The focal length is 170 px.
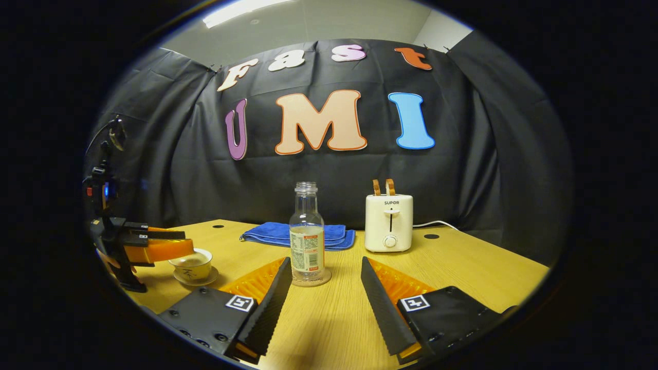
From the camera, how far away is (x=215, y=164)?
0.748m

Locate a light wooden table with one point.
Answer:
(462, 267)

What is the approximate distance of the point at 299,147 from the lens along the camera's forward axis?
660 millimetres

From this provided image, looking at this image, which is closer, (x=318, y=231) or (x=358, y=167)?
(x=318, y=231)

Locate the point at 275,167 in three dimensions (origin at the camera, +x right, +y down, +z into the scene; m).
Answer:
(-0.235, -0.108, 0.686)

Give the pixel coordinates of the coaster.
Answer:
(312, 282)

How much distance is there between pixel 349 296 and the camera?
0.208 metres

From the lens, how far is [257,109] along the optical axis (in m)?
0.691

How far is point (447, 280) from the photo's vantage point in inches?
7.81

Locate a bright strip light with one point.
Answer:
[241,10]

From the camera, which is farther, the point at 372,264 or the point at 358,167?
the point at 358,167

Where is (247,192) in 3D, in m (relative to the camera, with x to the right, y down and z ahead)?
(-0.394, 0.016, 0.722)

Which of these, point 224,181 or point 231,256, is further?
point 224,181

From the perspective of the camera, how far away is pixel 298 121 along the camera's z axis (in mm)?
653

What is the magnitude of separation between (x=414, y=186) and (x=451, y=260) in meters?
0.377

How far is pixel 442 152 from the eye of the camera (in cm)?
55.4

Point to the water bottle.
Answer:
(307, 234)

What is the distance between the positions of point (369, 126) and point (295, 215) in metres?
0.522

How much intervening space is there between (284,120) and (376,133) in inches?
16.05

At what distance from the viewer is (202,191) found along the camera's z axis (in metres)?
0.780

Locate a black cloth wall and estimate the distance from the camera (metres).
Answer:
[329,174], 0.645 metres

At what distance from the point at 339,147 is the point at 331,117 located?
6.14 inches
